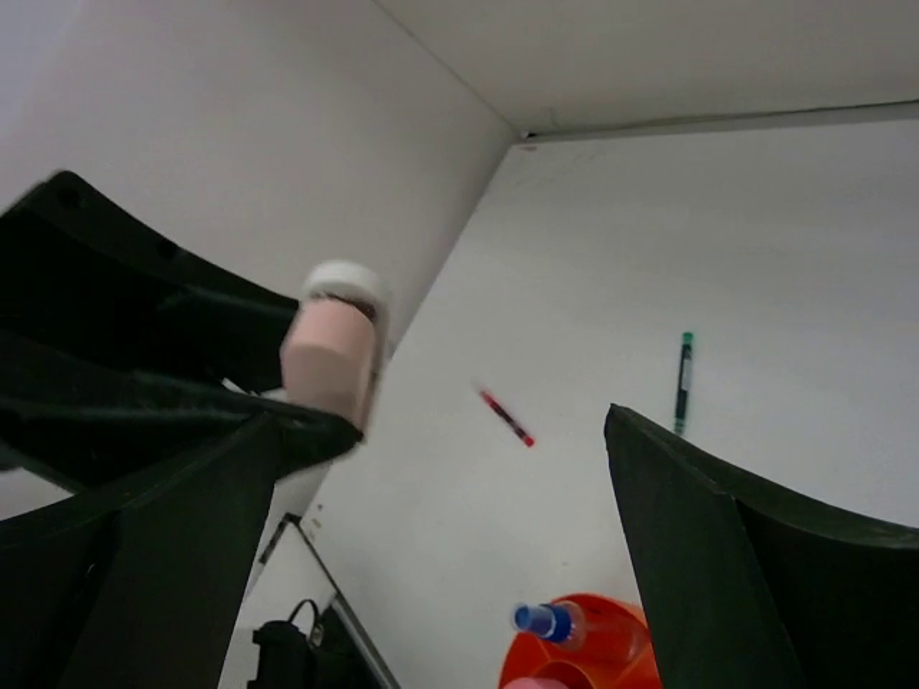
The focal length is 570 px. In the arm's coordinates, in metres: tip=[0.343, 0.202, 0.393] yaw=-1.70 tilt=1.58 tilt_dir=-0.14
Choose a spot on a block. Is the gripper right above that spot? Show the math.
Block: at (328, 352)
Where the gripper would land: (848, 654)
Gap right in the picture ≈ -0.018 m
Gap up in the picture ≈ 0.018 m
Picture right, in the arm's axes = (cos(yaw), sin(yaw)) = (cos(-1.70), sin(-1.70)) = (-0.129, -0.992)
Picture up, in the arm's axes = (-sin(yaw), cos(yaw)) = (0.992, -0.129)
Move = gap right * picture right + gap up * picture up = -0.018 * (-0.129, -0.992) + 0.018 * (0.992, -0.129) = (0.020, 0.016) m
Goal = tip + move = (0.343, 0.202) + (0.020, 0.016) = (0.363, 0.218) m
Length of the move = sqrt(0.020^2 + 0.016^2) = 0.026 m
Lined up (within 0.02 m)? 0.026 >= 0.02, so no
